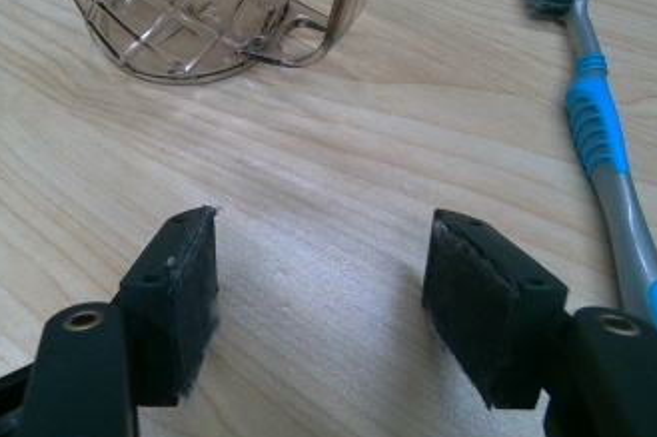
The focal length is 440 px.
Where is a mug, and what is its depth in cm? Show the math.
Position in the image: (212, 34)
Opposite edges: (94, 35), (340, 35)
Span in the image = 340 - 94 = 246 px
Physical span ≈ 7.5 cm
Distance = focal length * physical span / span in the image = 440 * 7.5 / 246 = 13.4 cm
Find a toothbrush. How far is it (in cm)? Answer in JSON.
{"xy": [608, 146], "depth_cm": 11.7}
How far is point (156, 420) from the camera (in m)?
0.093
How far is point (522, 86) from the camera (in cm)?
14.4
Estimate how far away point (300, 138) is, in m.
0.132
